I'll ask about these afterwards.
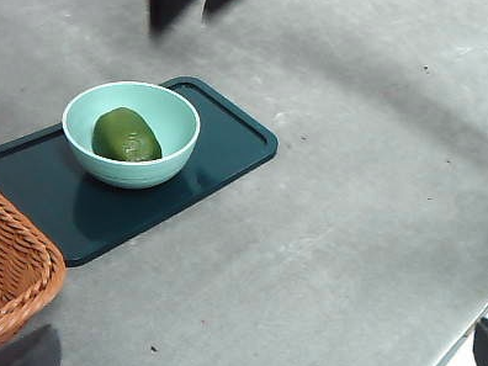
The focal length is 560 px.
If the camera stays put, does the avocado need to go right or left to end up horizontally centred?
right
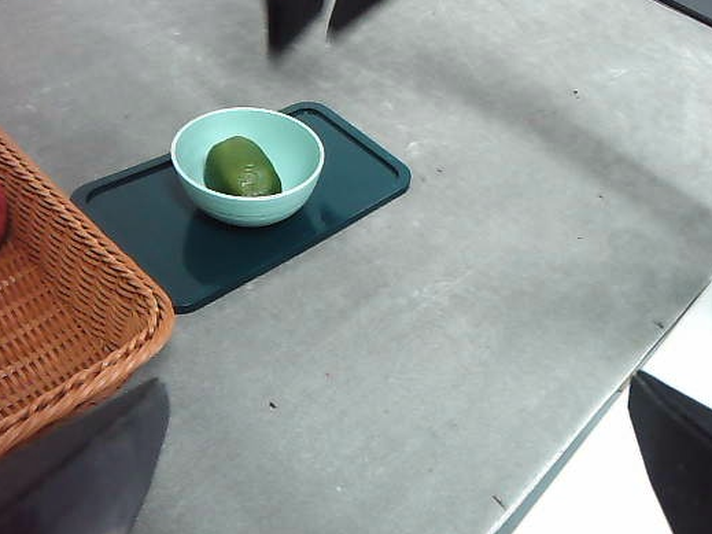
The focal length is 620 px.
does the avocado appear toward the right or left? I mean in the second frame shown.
left
